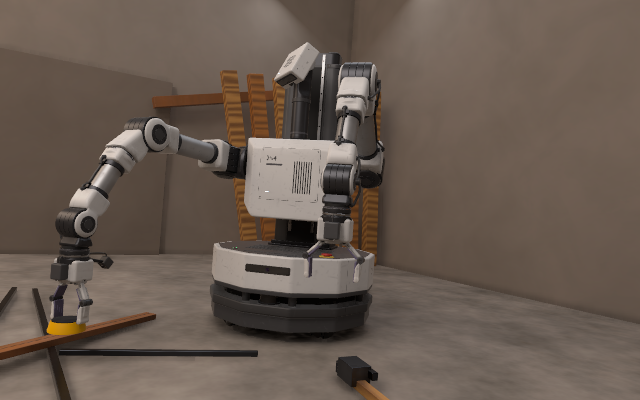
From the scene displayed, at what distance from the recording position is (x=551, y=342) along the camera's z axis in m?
1.547

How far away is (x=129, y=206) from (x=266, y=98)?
1.247m

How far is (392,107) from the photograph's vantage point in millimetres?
3462

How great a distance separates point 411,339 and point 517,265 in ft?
4.224

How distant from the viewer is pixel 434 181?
303.8cm

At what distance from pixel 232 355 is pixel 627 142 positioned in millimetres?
1965

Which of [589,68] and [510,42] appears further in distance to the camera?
[510,42]

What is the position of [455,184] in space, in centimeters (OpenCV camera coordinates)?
(86.7, -9.9, 288.2)

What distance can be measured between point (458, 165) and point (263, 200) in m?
1.768

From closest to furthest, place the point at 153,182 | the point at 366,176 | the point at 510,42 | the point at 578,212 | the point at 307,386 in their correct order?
the point at 307,386, the point at 366,176, the point at 578,212, the point at 510,42, the point at 153,182

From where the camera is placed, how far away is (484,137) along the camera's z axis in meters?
2.718

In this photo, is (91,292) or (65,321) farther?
(91,292)

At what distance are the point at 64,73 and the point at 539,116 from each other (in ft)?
9.209

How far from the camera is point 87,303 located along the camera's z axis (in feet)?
3.372

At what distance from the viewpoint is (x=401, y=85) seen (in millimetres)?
3392

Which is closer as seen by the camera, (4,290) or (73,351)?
(73,351)

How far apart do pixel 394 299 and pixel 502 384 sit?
3.313 ft

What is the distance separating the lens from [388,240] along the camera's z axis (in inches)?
133.53

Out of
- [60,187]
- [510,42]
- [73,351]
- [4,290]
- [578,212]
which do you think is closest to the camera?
[73,351]

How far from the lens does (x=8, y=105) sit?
8.669 ft

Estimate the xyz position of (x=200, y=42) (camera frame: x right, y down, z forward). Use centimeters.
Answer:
(-87.1, -114.9, 328.5)

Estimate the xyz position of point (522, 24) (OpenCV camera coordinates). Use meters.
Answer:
(1.148, -0.995, 2.553)

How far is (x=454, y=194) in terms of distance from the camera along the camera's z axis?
288.4 centimetres
